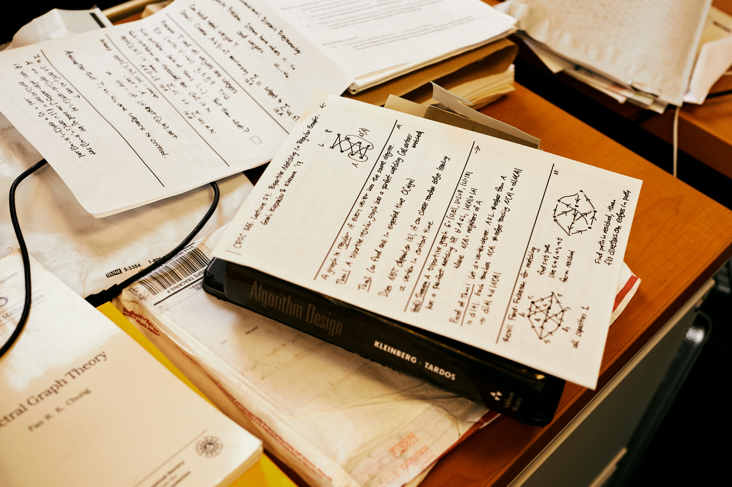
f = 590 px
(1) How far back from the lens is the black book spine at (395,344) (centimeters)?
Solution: 37.6 cm.
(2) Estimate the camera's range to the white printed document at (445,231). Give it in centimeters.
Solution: 40.8 cm.
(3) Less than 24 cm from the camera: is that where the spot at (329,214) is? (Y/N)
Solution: N.
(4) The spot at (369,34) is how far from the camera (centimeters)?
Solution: 58.8 cm.
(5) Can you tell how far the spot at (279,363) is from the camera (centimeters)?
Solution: 39.6 cm.
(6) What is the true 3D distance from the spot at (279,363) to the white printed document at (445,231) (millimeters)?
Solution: 145 mm.
